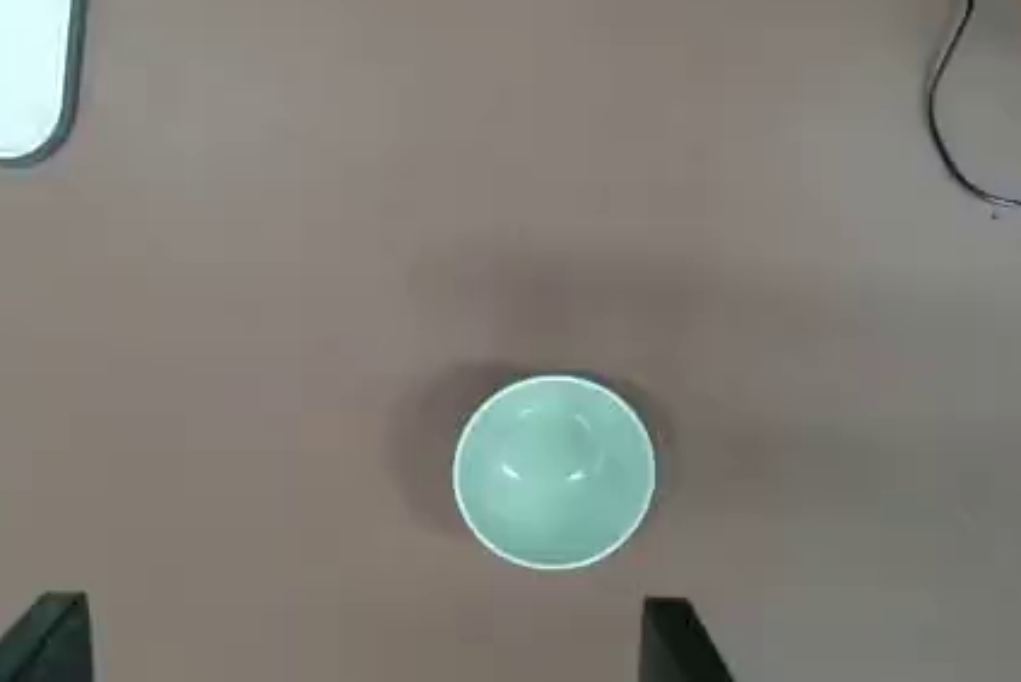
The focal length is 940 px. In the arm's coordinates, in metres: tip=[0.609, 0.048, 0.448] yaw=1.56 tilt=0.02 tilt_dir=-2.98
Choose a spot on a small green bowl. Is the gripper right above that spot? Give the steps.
Small green bowl: at (552, 459)
Going straight down, the gripper lands at: (422, 315)
Error right in the image ≈ 0.083 m
Error up in the image ≈ -0.090 m
Image right, in the arm's axes = (cos(yaw), sin(yaw)) = (cos(1.56), sin(1.56)) = (0.011, 1.000)
Image up, in the arm's axes = (-sin(yaw), cos(yaw)) = (-1.000, 0.011)
Move = error right · image right + error up · image up = 0.083 · (0.011, 1.000) + (-0.090) · (-1.000, 0.011) = (0.091, 0.082) m
Target = tip + move = (0.609, 0.048) + (0.091, 0.082) = (0.700, 0.130) m
Length of the move = √(0.091² + 0.082²) = 0.122 m
Lined up (within 0.02 m)? 0.122 ≥ 0.02, so no
